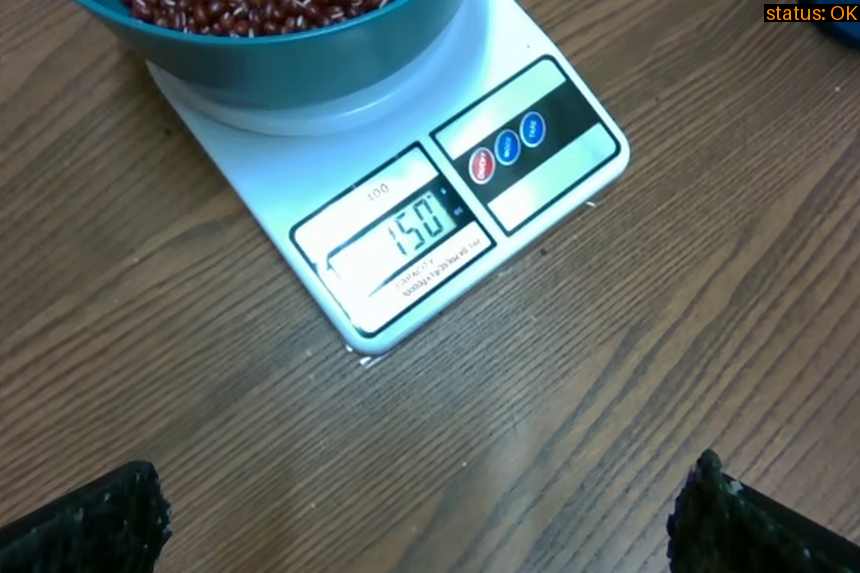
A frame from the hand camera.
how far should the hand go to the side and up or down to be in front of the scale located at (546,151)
In the wrist camera view, aligning the jaws with the scale located at (546,151) takes a move of 2.0 inches right and 1.1 inches up.

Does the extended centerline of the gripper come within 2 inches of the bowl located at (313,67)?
no

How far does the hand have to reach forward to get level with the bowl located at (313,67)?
The fingertips would draw level with the bowl located at (313,67) after a forward move of 4.5 inches.

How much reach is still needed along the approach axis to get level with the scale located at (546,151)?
In the gripper's forward direction, the gap from the tips to the scale located at (546,151) measures 6.7 inches.

